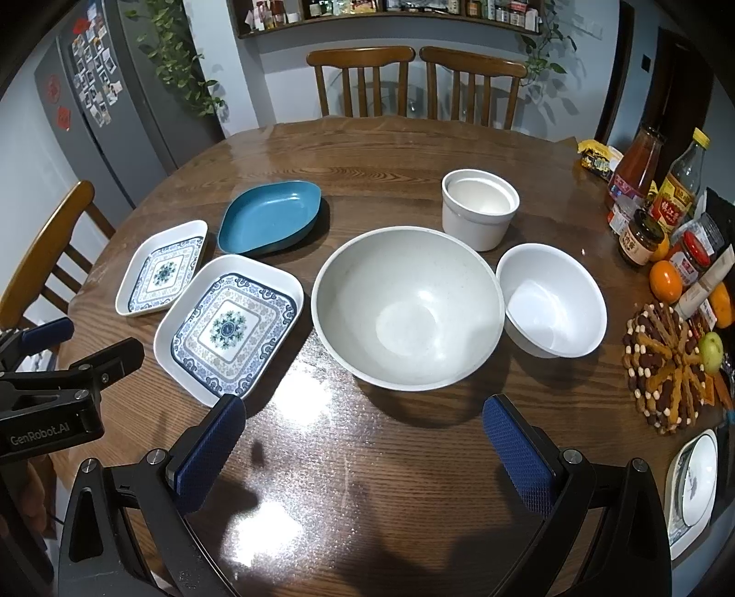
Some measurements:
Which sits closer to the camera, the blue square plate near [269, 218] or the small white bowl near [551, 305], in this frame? The small white bowl
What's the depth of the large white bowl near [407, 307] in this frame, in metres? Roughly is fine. 0.25 m
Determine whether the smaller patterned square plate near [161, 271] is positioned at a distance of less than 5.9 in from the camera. No
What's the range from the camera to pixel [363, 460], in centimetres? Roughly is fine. 19 cm
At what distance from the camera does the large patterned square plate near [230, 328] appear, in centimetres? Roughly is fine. 26 cm
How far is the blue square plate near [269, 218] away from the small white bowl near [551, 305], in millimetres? 348 mm
